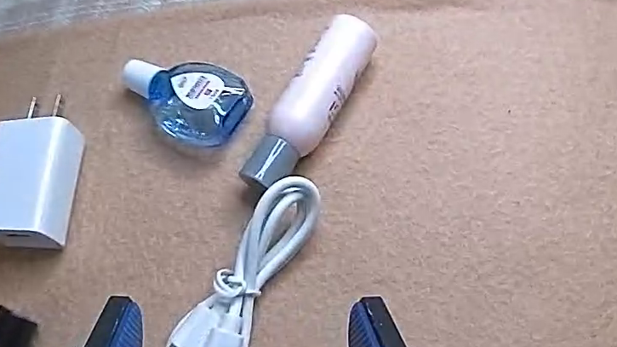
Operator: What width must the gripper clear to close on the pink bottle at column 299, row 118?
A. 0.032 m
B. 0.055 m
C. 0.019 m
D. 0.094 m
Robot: C
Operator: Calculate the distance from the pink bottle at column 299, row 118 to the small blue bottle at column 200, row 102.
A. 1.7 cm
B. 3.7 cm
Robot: B
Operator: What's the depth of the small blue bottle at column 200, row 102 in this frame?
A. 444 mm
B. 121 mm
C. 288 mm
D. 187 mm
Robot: D
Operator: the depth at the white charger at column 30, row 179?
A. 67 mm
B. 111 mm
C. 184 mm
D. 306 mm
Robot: C
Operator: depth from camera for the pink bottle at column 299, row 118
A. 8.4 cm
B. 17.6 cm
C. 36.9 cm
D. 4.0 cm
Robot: B
